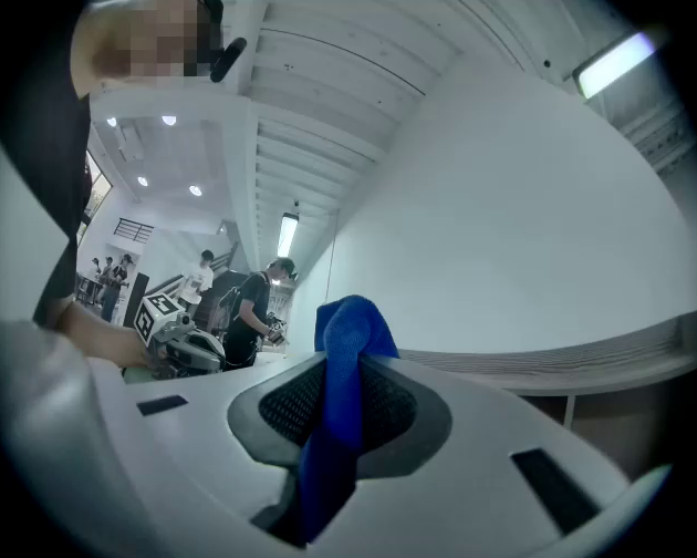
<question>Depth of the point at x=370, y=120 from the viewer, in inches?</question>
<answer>About 41.0 inches</answer>
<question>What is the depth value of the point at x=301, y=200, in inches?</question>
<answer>About 80.3 inches</answer>
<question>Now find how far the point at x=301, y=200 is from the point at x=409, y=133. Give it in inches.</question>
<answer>About 60.9 inches</answer>
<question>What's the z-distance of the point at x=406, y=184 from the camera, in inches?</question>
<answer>About 33.7 inches</answer>
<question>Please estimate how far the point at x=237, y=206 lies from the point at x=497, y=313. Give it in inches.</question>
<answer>About 98.4 inches</answer>
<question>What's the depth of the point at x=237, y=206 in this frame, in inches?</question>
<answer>About 69.9 inches</answer>
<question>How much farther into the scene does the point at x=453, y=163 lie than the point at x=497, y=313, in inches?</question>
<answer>About 8.4 inches</answer>
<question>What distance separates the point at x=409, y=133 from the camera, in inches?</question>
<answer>About 36.1 inches</answer>
